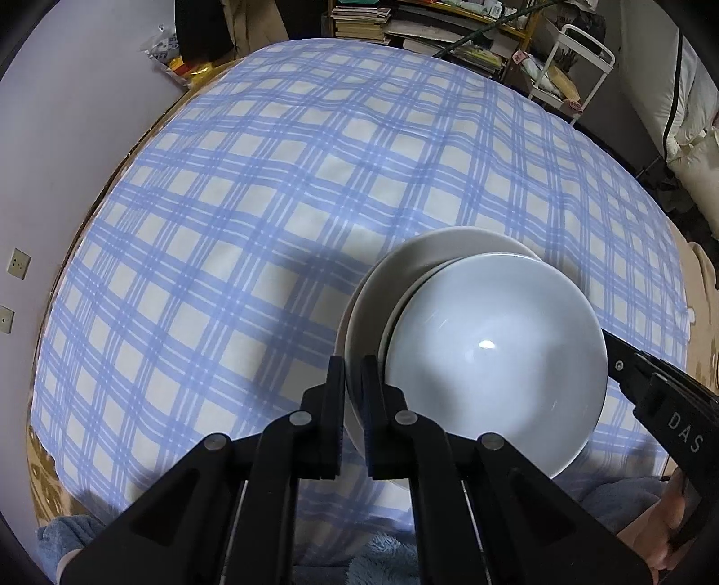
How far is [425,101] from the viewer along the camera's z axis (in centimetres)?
27.1

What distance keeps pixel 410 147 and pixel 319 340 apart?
19.5 centimetres

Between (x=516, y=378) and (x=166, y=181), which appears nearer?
(x=516, y=378)

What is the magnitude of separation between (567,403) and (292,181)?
0.848 ft

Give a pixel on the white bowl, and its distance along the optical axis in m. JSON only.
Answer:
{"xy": [396, 288], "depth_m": 0.131}

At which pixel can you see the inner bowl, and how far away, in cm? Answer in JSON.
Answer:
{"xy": [494, 360], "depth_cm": 13.5}

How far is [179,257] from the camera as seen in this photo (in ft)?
0.67

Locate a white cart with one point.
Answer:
(571,67)

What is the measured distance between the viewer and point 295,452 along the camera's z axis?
0.07m

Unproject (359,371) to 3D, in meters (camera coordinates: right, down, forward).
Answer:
(0.002, 0.034, 0.119)

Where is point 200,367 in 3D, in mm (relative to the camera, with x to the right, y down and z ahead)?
(-116, 56, 179)

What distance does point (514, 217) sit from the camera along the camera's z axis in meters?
0.23

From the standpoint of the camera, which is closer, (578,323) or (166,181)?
(578,323)

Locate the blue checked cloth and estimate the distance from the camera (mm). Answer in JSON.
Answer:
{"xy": [269, 202], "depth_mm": 219}

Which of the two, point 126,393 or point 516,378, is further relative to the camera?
point 126,393

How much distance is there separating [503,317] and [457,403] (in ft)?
0.17

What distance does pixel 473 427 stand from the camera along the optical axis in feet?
0.43

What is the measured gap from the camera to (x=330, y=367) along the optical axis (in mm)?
109

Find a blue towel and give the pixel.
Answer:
[382,553]

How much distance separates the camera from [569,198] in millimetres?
235

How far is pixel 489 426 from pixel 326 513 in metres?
0.13

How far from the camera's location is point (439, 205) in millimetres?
221
